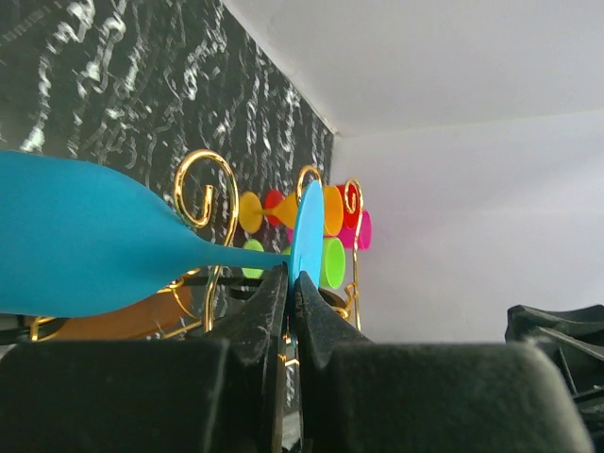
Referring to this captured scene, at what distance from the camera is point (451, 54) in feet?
2.383

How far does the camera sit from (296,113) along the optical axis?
854 mm

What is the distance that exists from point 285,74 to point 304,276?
76.6 cm

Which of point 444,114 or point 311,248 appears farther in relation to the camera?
point 444,114

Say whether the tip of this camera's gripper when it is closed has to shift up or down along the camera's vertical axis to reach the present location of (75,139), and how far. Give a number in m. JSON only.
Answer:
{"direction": "up", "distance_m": 0.116}

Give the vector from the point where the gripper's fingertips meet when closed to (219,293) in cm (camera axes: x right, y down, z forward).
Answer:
(-12.2, 8.8, 45.6)

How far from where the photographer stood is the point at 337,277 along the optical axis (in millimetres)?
628

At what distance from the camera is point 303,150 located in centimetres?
88.2

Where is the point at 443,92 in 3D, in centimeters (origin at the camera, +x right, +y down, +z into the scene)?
(34.0, -31.5, 84.3)

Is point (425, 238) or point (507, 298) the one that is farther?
point (425, 238)

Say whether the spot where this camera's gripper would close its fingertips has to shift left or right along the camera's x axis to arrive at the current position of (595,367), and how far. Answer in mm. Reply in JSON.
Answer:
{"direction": "right", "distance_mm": 266}

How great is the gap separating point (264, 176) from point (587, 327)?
54.6 centimetres

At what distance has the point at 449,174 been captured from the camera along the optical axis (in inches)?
36.34

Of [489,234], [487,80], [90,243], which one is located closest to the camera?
[90,243]

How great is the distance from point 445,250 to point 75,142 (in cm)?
77.5

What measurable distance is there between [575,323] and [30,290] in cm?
43.3

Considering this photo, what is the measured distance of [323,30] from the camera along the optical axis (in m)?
0.698

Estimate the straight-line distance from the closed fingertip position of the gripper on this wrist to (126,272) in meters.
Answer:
0.071

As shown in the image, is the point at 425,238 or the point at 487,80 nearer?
the point at 487,80

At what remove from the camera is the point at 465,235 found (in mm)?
863

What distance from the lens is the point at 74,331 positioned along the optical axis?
0.379 meters

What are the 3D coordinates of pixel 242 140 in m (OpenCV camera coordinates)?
(-0.096, -0.160, 0.665)

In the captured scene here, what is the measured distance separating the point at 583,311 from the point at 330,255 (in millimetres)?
334

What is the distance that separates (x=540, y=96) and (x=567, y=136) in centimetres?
11.5

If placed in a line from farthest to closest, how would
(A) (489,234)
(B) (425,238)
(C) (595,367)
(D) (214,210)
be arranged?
(B) (425,238) > (A) (489,234) > (D) (214,210) > (C) (595,367)

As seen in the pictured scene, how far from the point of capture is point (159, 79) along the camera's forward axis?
49.9cm

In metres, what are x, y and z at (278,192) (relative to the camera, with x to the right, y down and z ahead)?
(-0.034, -0.076, 0.767)
